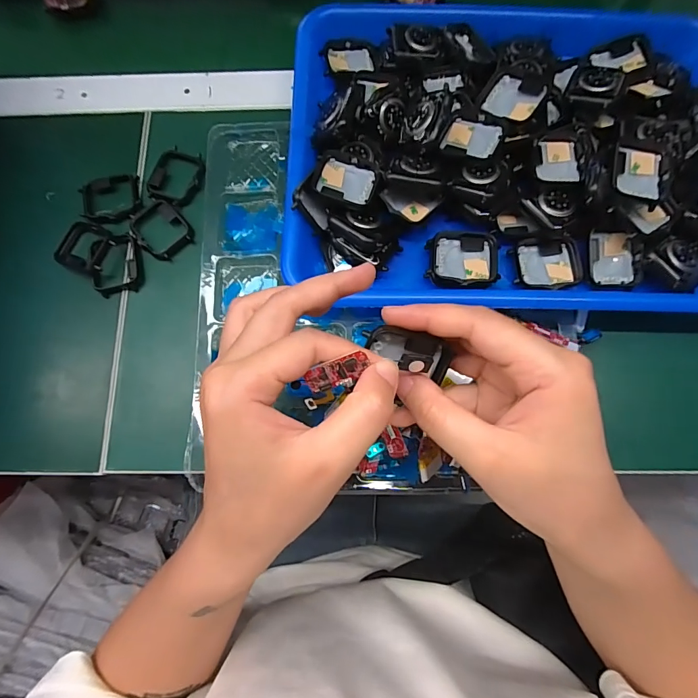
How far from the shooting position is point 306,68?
0.967 ft

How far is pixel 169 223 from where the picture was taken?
0.308 m

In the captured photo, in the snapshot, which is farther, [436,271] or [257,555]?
[436,271]

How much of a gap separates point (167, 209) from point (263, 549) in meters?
0.258

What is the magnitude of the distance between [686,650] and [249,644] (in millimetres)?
247

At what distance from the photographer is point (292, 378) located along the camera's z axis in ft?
0.536

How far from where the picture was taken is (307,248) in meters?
0.268

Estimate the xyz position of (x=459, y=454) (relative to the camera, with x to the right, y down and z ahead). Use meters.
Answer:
(0.046, 0.044, 0.172)

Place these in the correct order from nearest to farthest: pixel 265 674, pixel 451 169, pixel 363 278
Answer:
pixel 363 278
pixel 265 674
pixel 451 169

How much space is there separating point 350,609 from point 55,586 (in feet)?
1.836

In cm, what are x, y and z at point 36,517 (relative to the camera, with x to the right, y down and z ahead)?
(-51.1, 27.4, 64.1)

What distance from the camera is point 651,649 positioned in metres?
0.225

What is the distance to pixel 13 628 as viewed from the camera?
55.0 cm

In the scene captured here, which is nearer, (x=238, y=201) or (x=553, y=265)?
(x=553, y=265)

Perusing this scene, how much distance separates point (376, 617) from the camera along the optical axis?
28.0cm

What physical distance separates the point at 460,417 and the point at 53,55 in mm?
1521

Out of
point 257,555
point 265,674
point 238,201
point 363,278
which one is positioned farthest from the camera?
point 238,201

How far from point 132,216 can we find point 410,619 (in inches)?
13.99

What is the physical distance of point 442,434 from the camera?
0.576 feet

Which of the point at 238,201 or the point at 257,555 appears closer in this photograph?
the point at 257,555

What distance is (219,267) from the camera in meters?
0.292

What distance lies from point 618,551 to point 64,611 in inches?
28.60

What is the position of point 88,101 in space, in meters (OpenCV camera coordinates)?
(-0.225, -0.214, 0.336)
